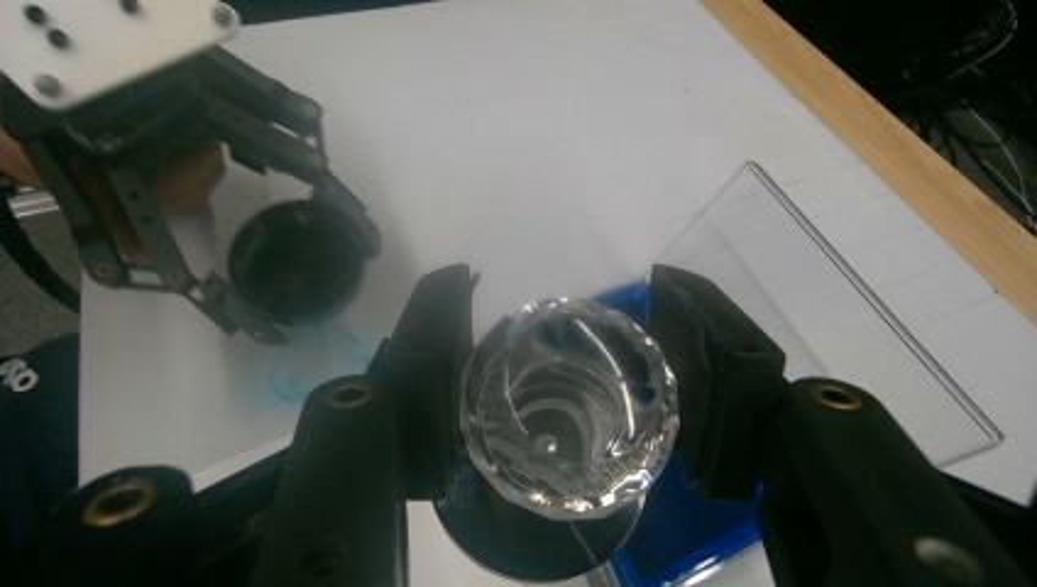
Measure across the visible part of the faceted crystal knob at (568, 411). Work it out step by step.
True size ≈ 3.3 cm
Endpoints: (568, 302), (568, 519)
Apparent size = 519 - 302 = 217 px
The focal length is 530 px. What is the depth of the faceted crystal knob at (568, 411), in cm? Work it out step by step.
Distance from the camera = focal length × true size / apparent size = 530 × 3.3 / 217 = 8.1 cm
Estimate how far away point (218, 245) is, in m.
0.296
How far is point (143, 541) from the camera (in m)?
0.052
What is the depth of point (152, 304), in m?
0.272
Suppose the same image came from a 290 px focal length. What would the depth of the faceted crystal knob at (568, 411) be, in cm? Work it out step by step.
Distance from the camera = focal length × true size / apparent size = 290 × 3.3 / 217 = 4.4 cm
